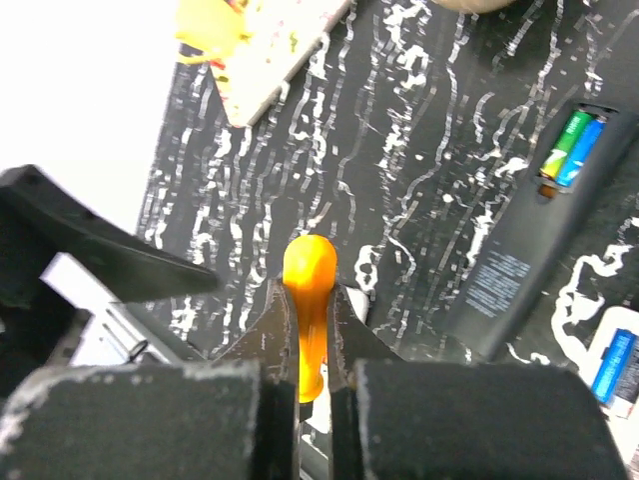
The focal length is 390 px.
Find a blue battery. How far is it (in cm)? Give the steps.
Location: (580, 152)
Endpoints: (561, 185), (598, 119)
Apparent span = √((598 − 561)² + (185 − 119)²) = 76 px
Real span ≈ 4.4 cm
Distance = focal length × real span ÷ apparent span = 390 × 4.4 ÷ 76 = 22.6 cm
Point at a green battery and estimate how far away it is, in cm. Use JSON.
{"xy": [580, 119], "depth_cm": 24.5}
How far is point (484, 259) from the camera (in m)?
0.277
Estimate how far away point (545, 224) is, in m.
0.252
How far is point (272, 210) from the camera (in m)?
0.470
